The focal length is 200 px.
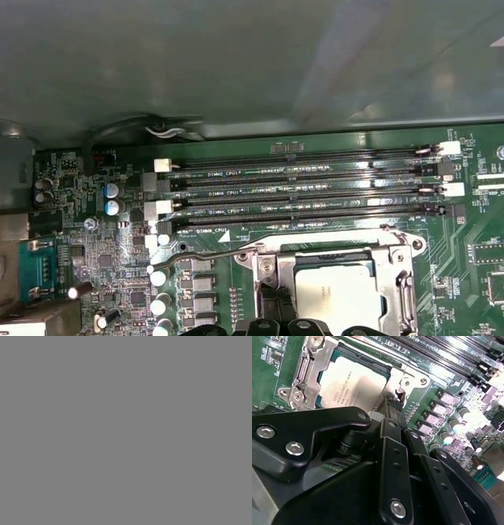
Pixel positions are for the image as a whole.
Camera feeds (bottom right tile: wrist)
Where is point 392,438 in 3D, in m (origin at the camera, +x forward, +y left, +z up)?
(0.106, -0.008, -0.004)

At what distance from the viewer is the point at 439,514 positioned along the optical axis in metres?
0.073

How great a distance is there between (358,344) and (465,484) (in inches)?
4.23

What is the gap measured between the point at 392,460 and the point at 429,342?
0.091m

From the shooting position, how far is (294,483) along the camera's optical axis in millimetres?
73

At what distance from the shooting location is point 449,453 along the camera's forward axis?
0.626 ft

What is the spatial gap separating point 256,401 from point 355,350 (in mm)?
93

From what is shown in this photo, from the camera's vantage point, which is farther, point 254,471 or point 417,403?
point 417,403

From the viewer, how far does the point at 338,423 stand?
97 millimetres

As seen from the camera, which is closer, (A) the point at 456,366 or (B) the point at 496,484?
(A) the point at 456,366

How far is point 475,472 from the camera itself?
0.204 meters

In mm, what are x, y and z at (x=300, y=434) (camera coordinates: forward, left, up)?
(79, 30, -2)

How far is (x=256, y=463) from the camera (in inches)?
2.74

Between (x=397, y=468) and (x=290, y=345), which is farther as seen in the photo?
(x=290, y=345)

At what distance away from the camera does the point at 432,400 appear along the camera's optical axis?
160mm

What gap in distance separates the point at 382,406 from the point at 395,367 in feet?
0.097

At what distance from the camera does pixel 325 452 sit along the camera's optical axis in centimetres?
10.3
